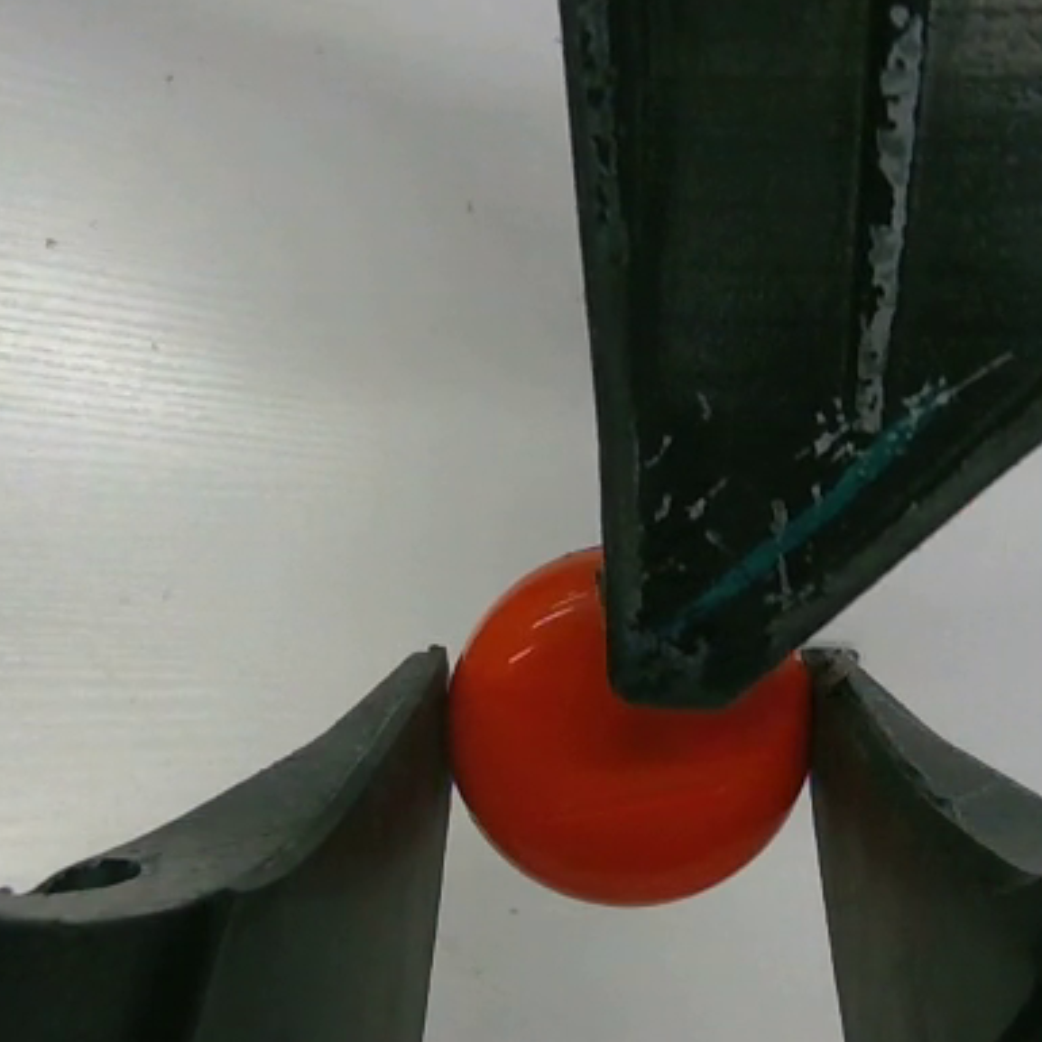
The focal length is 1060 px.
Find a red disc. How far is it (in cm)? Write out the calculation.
Location: (615, 802)
Opposite edges: (460, 658), (777, 829)
Size in the image = sqrt((777 - 460)^2 + (829 - 658)^2) = 360 px
Actual size ≈ 4.7 cm
Distance from the camera = focal length * actual size / size in the image = 1060 * 4.7 / 360 = 13.8 cm
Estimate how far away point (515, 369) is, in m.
0.334
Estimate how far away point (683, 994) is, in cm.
34.0
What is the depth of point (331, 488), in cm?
30.9
